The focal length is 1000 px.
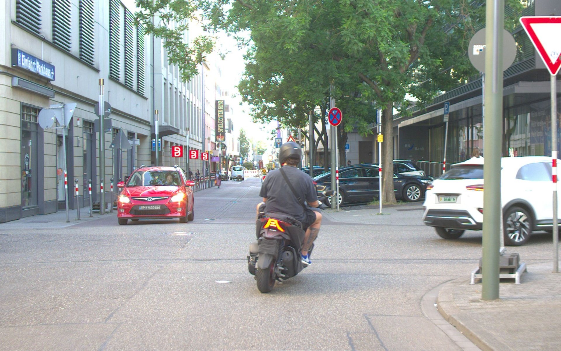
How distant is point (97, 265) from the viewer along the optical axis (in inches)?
569

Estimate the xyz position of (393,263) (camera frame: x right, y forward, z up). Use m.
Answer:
(1.66, 14.57, -1.33)

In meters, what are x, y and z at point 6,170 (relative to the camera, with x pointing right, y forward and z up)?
(-7.41, 27.23, 0.03)

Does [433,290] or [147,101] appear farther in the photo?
[147,101]

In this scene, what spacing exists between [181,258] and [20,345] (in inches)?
289

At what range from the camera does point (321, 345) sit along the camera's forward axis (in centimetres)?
828

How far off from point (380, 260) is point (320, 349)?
703 cm

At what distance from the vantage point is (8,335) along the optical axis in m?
8.79

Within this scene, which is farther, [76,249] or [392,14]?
[392,14]

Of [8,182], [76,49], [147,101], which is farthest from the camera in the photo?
[147,101]

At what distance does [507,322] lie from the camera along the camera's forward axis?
30.3 feet

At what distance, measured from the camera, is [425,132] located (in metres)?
61.8

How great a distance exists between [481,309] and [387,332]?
156 centimetres

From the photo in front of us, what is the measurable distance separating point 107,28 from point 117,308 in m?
34.4

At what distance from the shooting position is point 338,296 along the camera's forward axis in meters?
11.2

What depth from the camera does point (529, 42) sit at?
12456 millimetres

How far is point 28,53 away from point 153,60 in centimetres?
3129

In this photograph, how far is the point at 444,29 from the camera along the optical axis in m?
31.6

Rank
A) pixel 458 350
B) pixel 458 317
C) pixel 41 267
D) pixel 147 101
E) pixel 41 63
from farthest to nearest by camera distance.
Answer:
1. pixel 147 101
2. pixel 41 63
3. pixel 41 267
4. pixel 458 317
5. pixel 458 350

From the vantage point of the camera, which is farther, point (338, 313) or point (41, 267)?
point (41, 267)

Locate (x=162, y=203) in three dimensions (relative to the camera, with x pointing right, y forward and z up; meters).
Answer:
(-2.87, 24.80, -0.78)

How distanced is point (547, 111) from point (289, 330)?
1169 inches

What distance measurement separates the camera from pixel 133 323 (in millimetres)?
9191
